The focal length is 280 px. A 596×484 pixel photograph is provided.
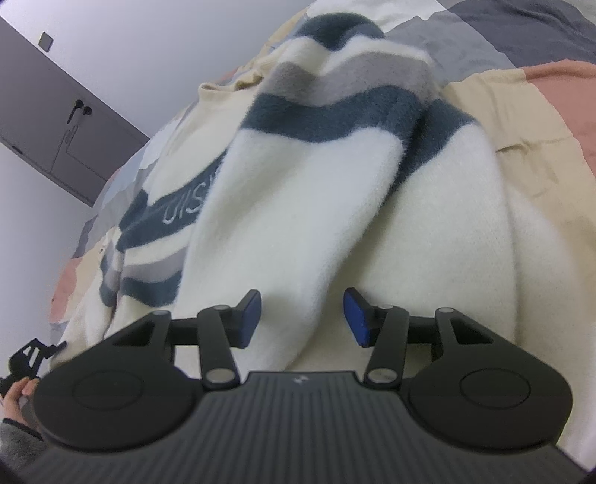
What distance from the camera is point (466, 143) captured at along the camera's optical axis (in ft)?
0.42

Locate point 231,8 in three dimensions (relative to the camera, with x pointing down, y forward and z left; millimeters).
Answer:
(-805, 726, 255)

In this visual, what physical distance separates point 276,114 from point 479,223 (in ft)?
0.53

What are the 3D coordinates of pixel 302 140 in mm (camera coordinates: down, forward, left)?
(-68, 198, 0)

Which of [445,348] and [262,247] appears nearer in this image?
[445,348]

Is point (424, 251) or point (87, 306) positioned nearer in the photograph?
point (424, 251)

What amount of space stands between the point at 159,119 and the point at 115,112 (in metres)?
0.25

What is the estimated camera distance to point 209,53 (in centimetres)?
87.6

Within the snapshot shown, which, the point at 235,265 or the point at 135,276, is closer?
the point at 235,265

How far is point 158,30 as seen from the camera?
2.458ft

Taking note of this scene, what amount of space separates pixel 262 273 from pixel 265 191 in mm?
61

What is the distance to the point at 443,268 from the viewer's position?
12.3cm

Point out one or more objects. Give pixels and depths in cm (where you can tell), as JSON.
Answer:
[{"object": "bed", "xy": [522, 56]}, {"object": "fluffy cream sweater", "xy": [335, 205], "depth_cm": 15.7}]

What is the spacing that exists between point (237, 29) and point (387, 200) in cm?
102.7

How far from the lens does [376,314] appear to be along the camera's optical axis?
0.10 metres

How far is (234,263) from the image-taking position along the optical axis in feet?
0.60

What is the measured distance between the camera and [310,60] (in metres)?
0.21

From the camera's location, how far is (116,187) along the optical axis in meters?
0.74
